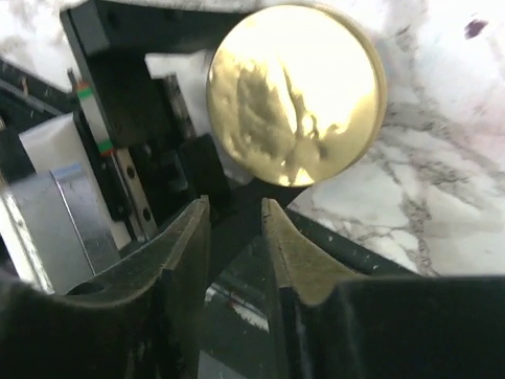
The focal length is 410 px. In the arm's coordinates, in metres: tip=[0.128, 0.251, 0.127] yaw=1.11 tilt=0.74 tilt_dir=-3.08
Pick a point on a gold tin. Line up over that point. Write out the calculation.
Gold tin: pixel (297, 85)
Where the gripper would land: (320, 143)
Gap right in the picture ≈ 0.006 m (measured in the arm's xy plane; from this camera angle, the point appears left of the landing spot)
Gap up in the picture ≈ 0.041 m
Picture right, in the arm's axes = (cos(yaw), sin(yaw)) = (cos(1.11), sin(1.11)) = (0.445, 0.896)
Picture up, in the arm's axes = (-sin(yaw), cos(yaw)) = (-0.896, 0.445)
Move = gap right · picture right + gap up · picture up = 0.006 · (0.445, 0.896) + 0.041 · (-0.896, 0.445) = (-0.034, 0.024) m
New position = tip + move = (0.128, 0.251) + (-0.034, 0.024) = (0.094, 0.275) m
Distance to move = √((-0.034)² + 0.024²) = 0.042 m
Lined up to begin with (within 0.02 m)? 0.042 ≥ 0.02, so no
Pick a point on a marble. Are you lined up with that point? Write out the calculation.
Marble: pixel (467, 186)
Where the gripper would land: (320, 143)
Gap right in the picture ≈ 0.084 m
Gap up in the picture ≈ -0.018 m
Picture right, in the arm's axes = (cos(yaw), sin(yaw)) = (cos(1.11), sin(1.11)) = (0.445, 0.896)
Picture up, in the arm's axes = (-sin(yaw), cos(yaw)) = (-0.896, 0.445)
Move = gap right · picture right + gap up · picture up = 0.084 · (0.445, 0.896) + (-0.018) · (-0.896, 0.445) = (0.054, 0.067) m
New position = tip + move = (0.128, 0.251) + (0.054, 0.067) = (0.182, 0.318) m
Distance to move = √(0.054² + 0.067²) = 0.086 m
Lined up (within 0.02 m)? 0.086 ≥ 0.02, so no
